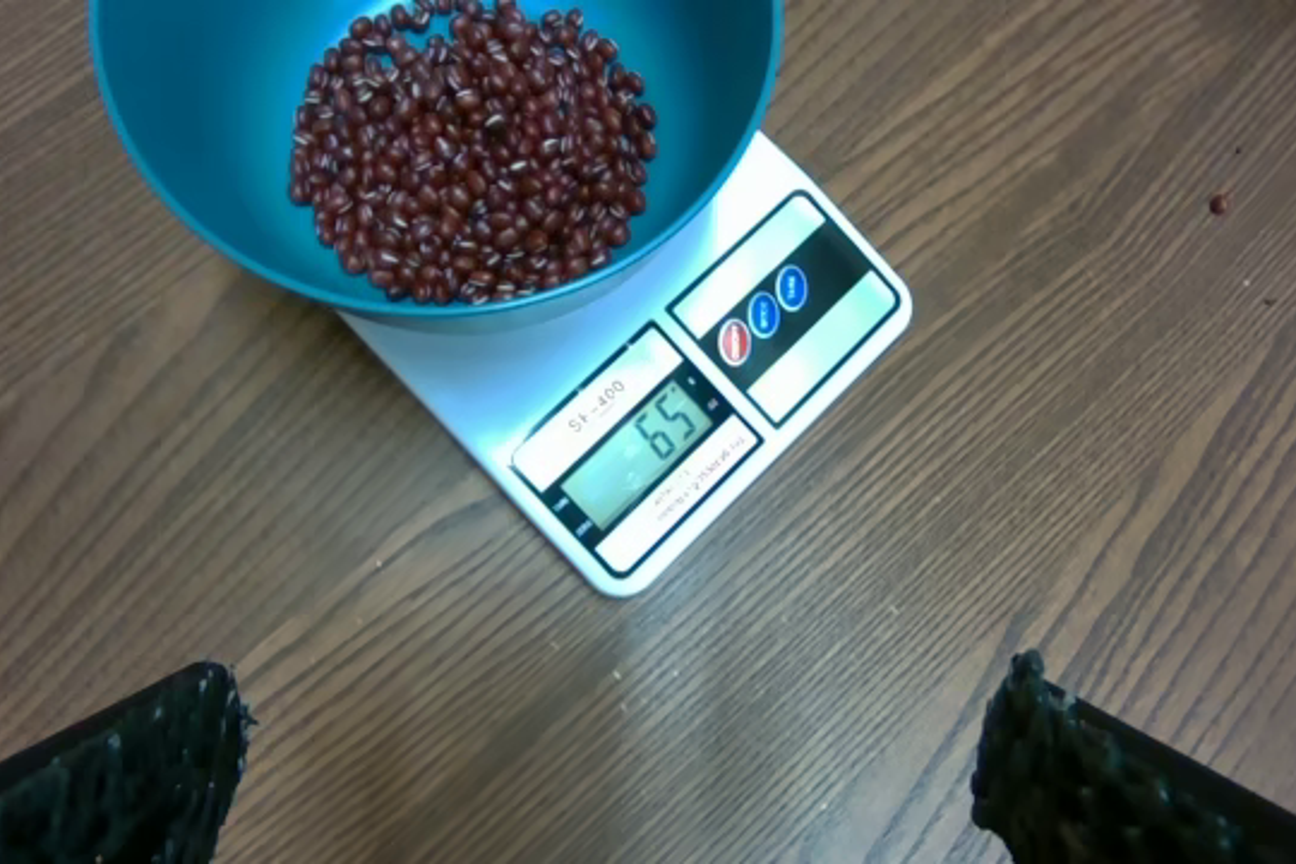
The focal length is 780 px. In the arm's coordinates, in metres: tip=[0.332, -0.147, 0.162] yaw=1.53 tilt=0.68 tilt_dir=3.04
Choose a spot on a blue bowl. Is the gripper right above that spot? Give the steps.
Blue bowl: at (202, 61)
Where the gripper would land: (593, 646)
Error right in the image ≈ -0.114 m
Error up in the image ≈ 0.158 m
Image right, in the arm's axes = (cos(yaw), sin(yaw)) = (cos(1.53), sin(1.53)) = (0.041, 0.999)
Image up, in the arm's axes = (-sin(yaw), cos(yaw)) = (-0.999, 0.041)
Move = error right × image right + error up × image up = -0.114 × (0.041, 0.999) + 0.158 × (-0.999, 0.041) = (-0.163, -0.107) m
New position = tip + move = (0.332, -0.147) + (-0.163, -0.107) = (0.169, -0.254) m
Distance to move = √((-0.163)² + (-0.107)²) = 0.195 m
Lined up (within 0.02 m)? 0.195 ≥ 0.02, so no
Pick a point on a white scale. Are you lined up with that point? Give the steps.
White scale: at (625, 409)
Where the gripper would land: (593, 646)
Error right in the image ≈ 0.008 m
Error up in the image ≈ 0.076 m
Image right, in the arm's axes = (cos(yaw), sin(yaw)) = (cos(1.53), sin(1.53)) = (0.041, 0.999)
Image up, in the arm's axes = (-sin(yaw), cos(yaw)) = (-0.999, 0.041)
Move = error right × image right + error up × image up = 0.008 × (0.041, 0.999) + 0.076 × (-0.999, 0.041) = (-0.076, 0.011) m
New position = tip + move = (0.332, -0.147) + (-0.076, 0.011) = (0.256, -0.136) m
Distance to move = √((-0.076)² + 0.011²) = 0.077 m
Lined up (within 0.02 m)? 0.077 ≥ 0.02, so no
